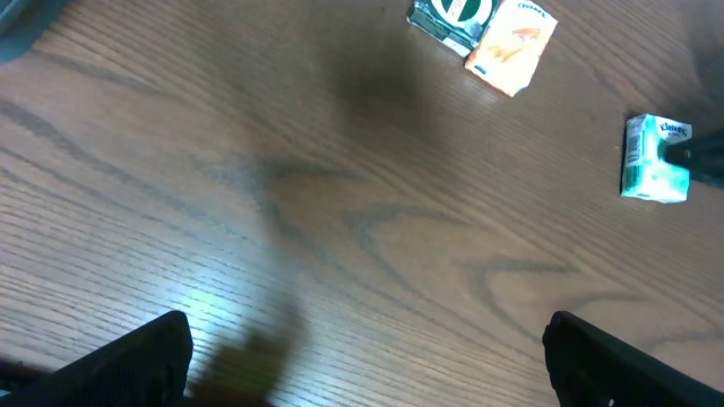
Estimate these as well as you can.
> For a student exercise: find the displacement, in the gripper frame, from the fingertips to the snack packet located at (503, 60).
4.5 inches right; 1.8 inches up; 9.8 inches forward
> How far are you from the green packet located at (654, 180)? Measure from the fingertips.
14.3 inches
